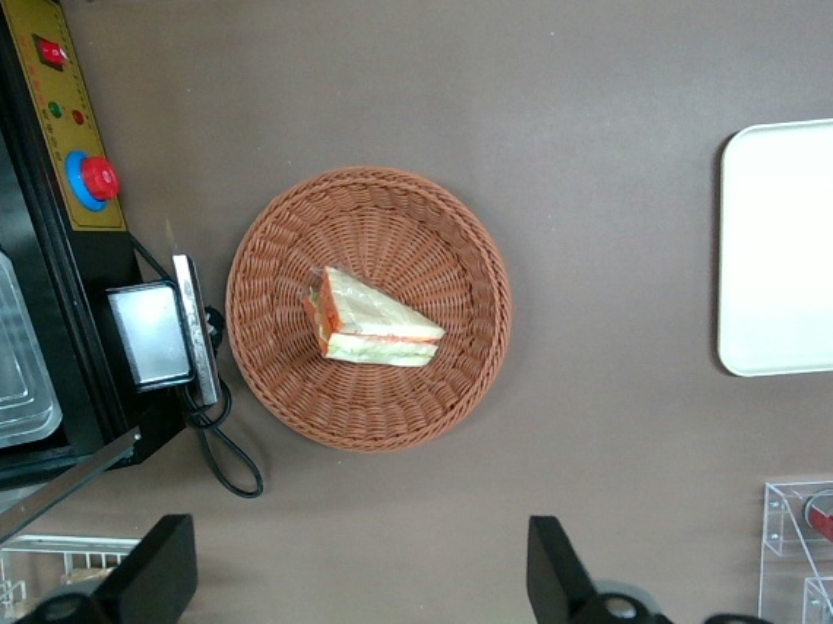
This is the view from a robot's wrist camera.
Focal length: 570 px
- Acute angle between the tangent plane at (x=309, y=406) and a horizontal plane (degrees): 55
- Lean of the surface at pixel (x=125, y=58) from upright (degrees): 90
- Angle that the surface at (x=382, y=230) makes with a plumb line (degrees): 89
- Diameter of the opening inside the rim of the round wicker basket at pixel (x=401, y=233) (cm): 27
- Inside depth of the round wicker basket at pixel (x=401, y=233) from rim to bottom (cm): 4
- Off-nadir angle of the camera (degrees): 8
